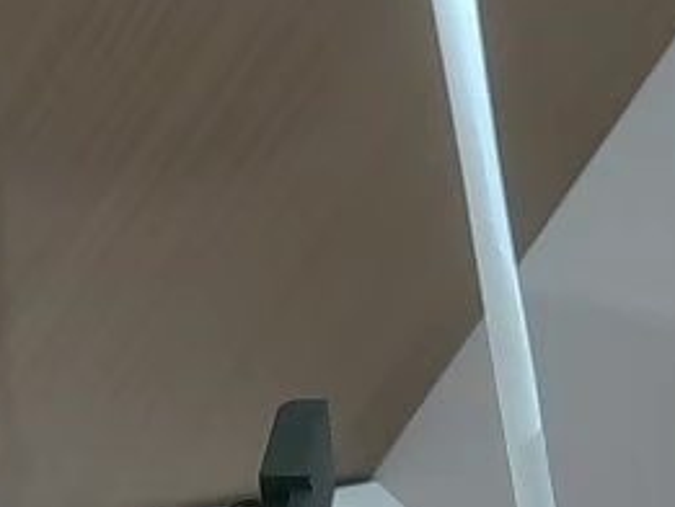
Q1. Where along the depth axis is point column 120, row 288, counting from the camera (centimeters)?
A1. 46.2 cm

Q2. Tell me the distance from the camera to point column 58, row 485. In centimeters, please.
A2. 52.7 cm

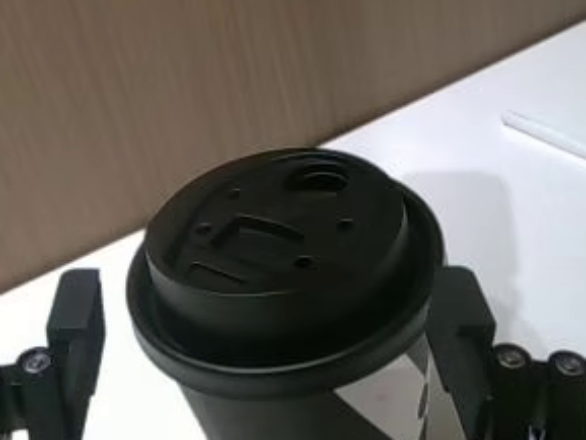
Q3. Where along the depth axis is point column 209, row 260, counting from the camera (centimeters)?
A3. 21.1 cm

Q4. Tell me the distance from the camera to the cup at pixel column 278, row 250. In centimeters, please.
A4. 21.1 cm

